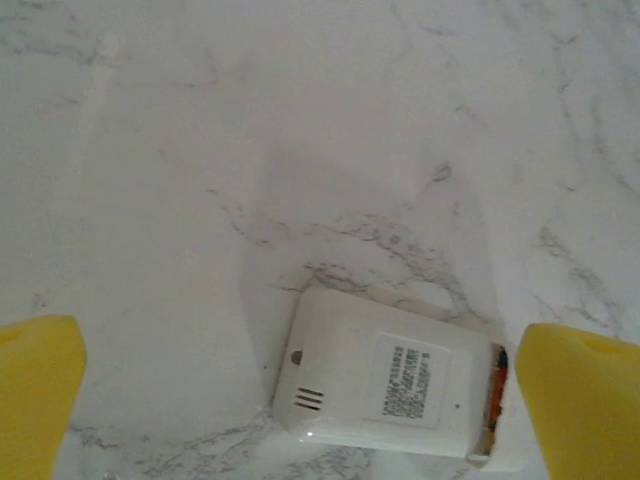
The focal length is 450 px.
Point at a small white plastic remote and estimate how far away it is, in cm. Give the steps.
Pixel: (378, 383)
Endpoints: (399, 450), (420, 315)
Size in the image = sqrt((420 - 399)**2 + (450 - 315)**2) = 137 px
Physical size ~ 5.1 cm
Depth = focal length * physical size / size in the image = 450 * 5.1 / 137 = 16.8 cm
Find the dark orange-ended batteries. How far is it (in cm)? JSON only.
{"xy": [496, 389], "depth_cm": 19.8}
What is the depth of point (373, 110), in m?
0.198
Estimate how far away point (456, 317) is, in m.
0.213
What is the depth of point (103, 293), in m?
0.139
